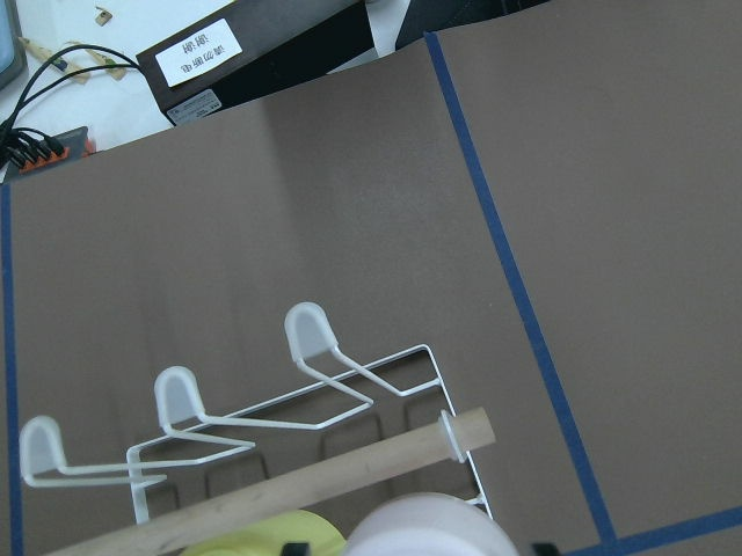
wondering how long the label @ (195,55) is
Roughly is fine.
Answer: Looks like 0.08 meters.
